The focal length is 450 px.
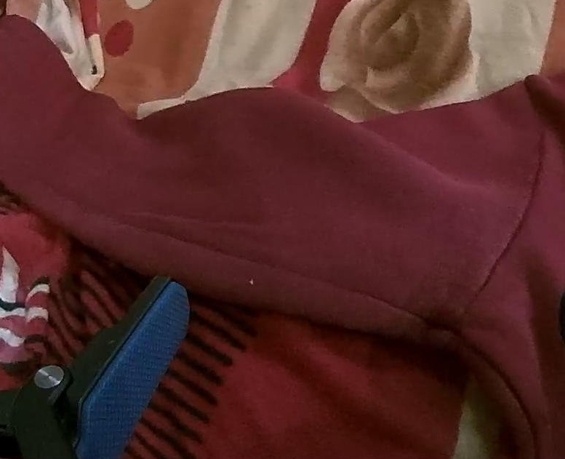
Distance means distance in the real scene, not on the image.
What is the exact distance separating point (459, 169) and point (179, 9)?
271mm

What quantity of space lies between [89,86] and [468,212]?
311mm

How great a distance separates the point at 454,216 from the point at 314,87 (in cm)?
14.9

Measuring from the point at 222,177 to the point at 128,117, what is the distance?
0.127 m

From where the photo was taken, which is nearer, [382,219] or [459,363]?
[459,363]

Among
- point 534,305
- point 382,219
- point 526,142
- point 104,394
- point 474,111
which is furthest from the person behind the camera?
point 474,111

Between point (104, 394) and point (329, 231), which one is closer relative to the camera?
point (104, 394)

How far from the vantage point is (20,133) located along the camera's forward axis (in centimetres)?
27.5

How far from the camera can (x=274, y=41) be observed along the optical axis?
31.8 centimetres

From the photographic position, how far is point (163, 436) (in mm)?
154

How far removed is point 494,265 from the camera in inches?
6.14

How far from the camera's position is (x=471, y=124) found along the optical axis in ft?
0.727

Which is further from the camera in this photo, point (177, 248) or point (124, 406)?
point (177, 248)

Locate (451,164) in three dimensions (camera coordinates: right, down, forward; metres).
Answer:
(0.081, -0.030, 0.202)

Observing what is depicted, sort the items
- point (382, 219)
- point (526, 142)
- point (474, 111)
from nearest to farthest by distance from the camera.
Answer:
point (382, 219) < point (526, 142) < point (474, 111)

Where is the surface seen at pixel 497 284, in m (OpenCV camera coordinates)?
(0.077, 0.022, 0.151)

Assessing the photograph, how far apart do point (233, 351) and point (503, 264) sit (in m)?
0.109

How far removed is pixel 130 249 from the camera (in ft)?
0.629

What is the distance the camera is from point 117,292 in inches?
7.66

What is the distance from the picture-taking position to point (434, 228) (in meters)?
0.171

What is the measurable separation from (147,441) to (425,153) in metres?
0.180

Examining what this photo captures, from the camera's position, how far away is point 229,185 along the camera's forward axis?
209 millimetres

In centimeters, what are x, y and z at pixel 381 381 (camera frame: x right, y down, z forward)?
(3.3, 5.5, 15.1)
